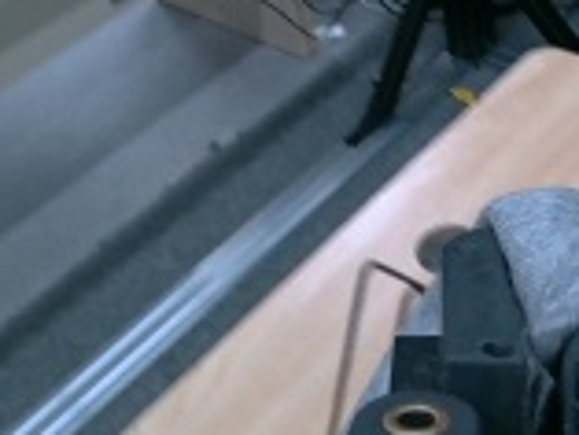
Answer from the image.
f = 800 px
<question>Of the spot at (x=226, y=79) and the spot at (x=130, y=278), is the latter farther from the camera?
(A) No (B) Yes</question>
<answer>(A) No</answer>
<question>Which one is closer up, the spot at (x=75, y=282) or the spot at (x=532, y=123)?
(A) the spot at (x=532, y=123) (B) the spot at (x=75, y=282)</question>
<answer>(A) the spot at (x=532, y=123)</answer>
<question>Let me know the depth of the spot at (x=477, y=90).
(A) 1.60 m (B) 2.65 m (C) 0.97 m</question>
<answer>(A) 1.60 m</answer>
<question>Looking at this photo, what's the depth of the spot at (x=119, y=396)?
(A) 1.30 m (B) 2.52 m</question>
<answer>(A) 1.30 m</answer>
<question>Is the spot at (x=448, y=108) less than 1 m away from where the picture was taken?
(A) No (B) Yes</question>
<answer>(A) No</answer>
